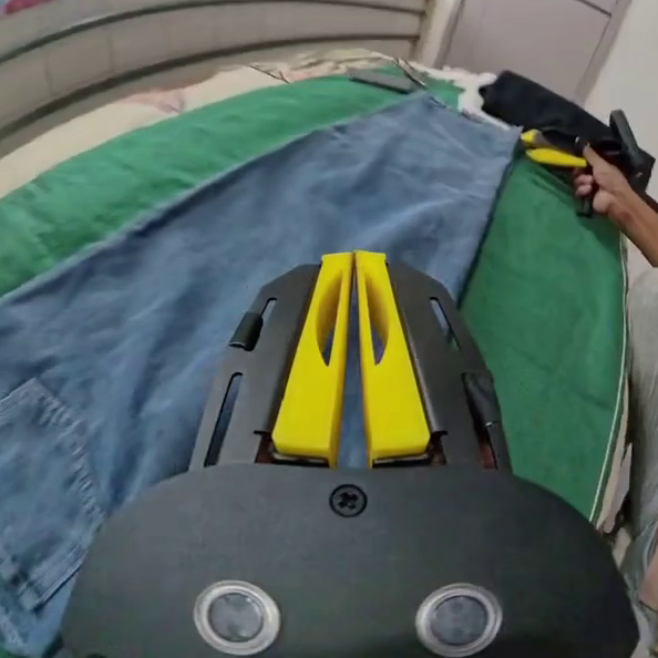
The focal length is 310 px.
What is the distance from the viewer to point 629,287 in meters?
0.34

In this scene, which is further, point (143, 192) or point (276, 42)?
point (276, 42)

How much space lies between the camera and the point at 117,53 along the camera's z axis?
0.62 metres

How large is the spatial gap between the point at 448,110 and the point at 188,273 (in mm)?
632

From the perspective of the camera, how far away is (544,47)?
1180mm

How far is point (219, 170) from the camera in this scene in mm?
362

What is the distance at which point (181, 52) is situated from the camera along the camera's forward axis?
2.539 ft

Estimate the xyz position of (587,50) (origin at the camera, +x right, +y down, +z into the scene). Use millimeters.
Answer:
(1702, -1730, 1011)

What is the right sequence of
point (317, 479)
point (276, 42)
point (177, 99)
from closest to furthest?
point (317, 479)
point (177, 99)
point (276, 42)

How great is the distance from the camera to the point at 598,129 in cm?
49.2

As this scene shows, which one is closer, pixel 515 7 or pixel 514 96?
pixel 514 96

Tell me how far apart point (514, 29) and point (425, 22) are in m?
0.67

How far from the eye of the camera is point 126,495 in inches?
7.07

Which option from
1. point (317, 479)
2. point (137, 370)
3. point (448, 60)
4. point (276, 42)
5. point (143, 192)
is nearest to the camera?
point (317, 479)

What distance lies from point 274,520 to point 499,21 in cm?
264.5

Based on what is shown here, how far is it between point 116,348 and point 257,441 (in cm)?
22.9

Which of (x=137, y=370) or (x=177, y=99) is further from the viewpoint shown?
(x=177, y=99)

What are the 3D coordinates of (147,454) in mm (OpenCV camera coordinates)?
(-129, 94, 199)

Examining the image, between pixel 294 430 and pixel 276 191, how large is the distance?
0.33 metres

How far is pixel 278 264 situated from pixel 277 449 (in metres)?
0.24

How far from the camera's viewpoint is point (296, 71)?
1.961 feet

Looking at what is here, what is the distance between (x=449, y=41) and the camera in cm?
150.8

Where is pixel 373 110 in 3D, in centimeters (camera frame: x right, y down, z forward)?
(8.3, -42.3, 50.4)
